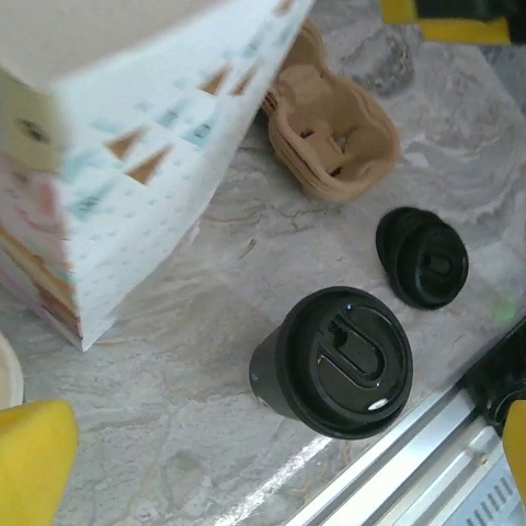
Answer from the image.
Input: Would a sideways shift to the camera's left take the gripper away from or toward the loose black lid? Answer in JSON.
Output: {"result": "away from"}
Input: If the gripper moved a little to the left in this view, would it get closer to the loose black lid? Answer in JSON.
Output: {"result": "no"}
